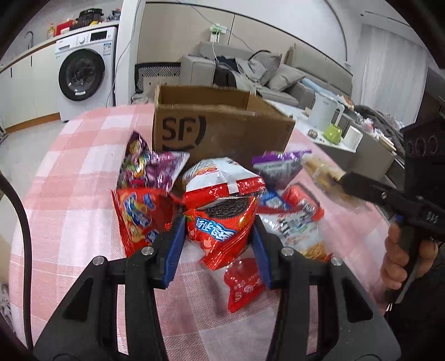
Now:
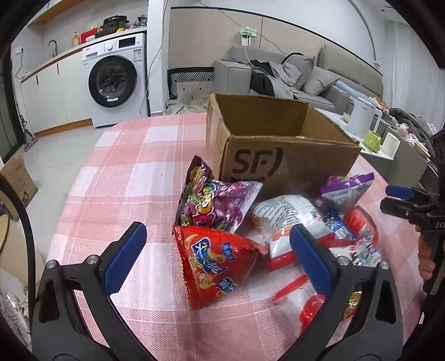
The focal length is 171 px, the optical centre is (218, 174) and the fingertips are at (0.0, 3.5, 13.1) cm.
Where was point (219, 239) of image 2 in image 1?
[143, 192]
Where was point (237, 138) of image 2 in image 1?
[162, 107]
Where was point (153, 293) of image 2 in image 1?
[94, 252]
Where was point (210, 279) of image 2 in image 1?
[140, 232]
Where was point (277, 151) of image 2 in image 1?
[200, 119]
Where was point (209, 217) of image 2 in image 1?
[142, 182]
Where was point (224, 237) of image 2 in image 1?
[147, 191]
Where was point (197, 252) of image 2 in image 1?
[127, 206]
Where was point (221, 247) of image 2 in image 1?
[143, 197]
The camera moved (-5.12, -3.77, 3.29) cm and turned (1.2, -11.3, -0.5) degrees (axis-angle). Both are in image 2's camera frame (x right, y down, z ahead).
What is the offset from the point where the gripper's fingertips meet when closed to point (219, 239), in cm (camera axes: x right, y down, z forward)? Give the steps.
Same point in image 1: (143, 192)
Lens distortion: small
With the camera's turn undone = (143, 192) rotated by (-1.2, 11.3, 0.5) degrees = (180, 194)
Disparity in y = 194 − 239 = -45 px
Pixels from centre = 194 − 174 = 20 px
Depth = (focal length × move down − pixels from centre × move ahead) / disparity = (171 × (-3.77) − 20 × 3.29) / (-45) = (-644.67 − 65.8) / (-45) = -710.47 / (-45) = 15.8 cm
Right of the camera ≈ 0.0 cm
Down from the camera ≈ 6.4 cm
From the fingertips = (right, down, depth) − fingertips = (0.0, 6.4, 15.8) − (0.0, 3.5, 13.1) = (0.0, 2.9, 2.7) cm
Between the fingers? no
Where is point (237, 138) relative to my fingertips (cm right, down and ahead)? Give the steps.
Same point in image 1: (162, 107)
Lens distortion: too large to triangulate
Depth ≈ 18.7 cm
Right of the camera = (x − centre x) × depth / focal length = (237 − 218) × 18.7 / 171 = 2.1 cm
Down from the camera = (y − centre y) × depth / focal length = (138 − 174) × 18.7 / 171 = -3.9 cm
From the fingertips = (right, down, depth) − fingertips = (2.1, -3.9, 18.7) − (0.0, 3.5, 13.1) = (2.1, -7.4, 5.6) cm
Between the fingers? no
